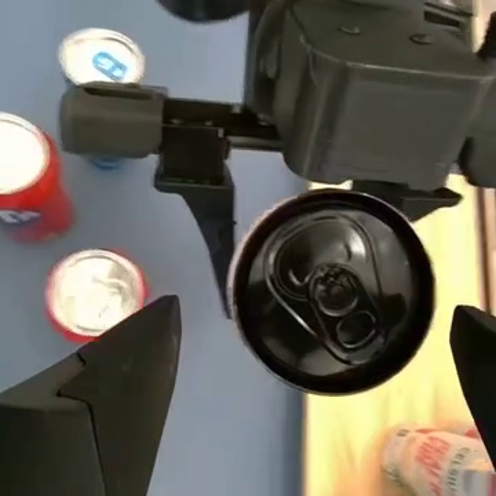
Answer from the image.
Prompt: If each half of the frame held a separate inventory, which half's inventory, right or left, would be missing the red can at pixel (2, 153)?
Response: right

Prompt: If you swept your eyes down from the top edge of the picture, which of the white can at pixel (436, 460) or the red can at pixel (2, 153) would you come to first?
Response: the red can

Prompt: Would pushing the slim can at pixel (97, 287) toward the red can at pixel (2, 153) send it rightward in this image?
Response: no

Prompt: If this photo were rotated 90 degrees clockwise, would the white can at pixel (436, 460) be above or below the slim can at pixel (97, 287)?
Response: below

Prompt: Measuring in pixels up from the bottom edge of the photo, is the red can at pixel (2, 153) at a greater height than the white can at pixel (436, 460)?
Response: yes

